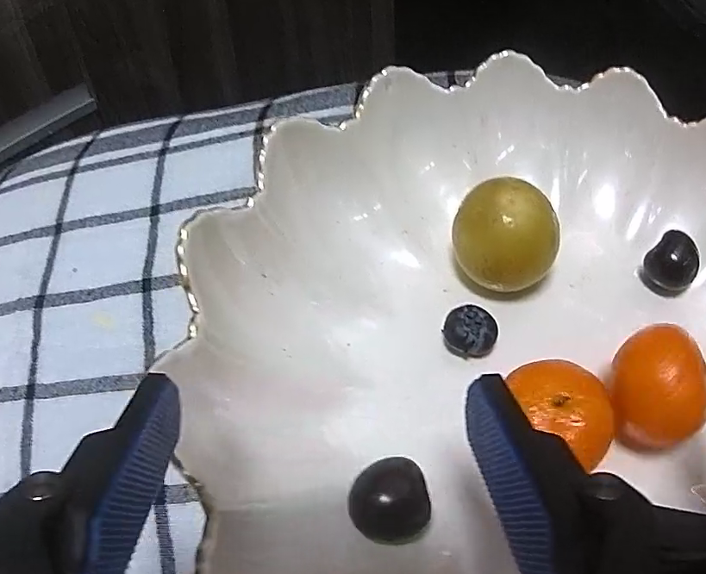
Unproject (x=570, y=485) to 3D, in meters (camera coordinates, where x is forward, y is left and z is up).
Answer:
(0.077, -0.036, -0.033)

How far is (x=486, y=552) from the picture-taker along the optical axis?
0.168 metres

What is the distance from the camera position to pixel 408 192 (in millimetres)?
246

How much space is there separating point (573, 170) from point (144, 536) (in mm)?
259

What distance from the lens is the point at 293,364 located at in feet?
0.664

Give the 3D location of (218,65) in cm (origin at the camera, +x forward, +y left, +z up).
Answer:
(58.2, 16.0, 26.6)

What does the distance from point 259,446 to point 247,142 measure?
0.683 ft

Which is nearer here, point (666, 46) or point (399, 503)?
point (399, 503)

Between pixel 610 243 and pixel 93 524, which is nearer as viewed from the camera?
pixel 93 524

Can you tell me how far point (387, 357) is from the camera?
22.1cm

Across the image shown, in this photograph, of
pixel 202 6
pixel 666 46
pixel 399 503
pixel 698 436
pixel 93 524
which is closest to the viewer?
pixel 93 524

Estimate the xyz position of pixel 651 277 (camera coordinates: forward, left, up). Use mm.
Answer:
(225, -143, 2)

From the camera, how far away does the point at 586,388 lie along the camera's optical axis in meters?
0.165

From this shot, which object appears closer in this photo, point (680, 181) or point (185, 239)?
point (185, 239)

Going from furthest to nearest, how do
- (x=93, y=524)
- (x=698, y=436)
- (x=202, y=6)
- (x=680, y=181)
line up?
(x=202, y=6)
(x=680, y=181)
(x=698, y=436)
(x=93, y=524)

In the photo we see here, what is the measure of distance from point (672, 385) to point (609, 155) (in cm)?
13.1

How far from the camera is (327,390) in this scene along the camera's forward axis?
0.673 feet

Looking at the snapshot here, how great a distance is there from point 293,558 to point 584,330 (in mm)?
156

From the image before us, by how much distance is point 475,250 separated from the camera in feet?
0.710

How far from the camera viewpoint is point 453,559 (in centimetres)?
16.6

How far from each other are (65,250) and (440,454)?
0.225m

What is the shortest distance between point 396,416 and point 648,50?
0.434 m

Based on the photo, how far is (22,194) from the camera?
0.298 m
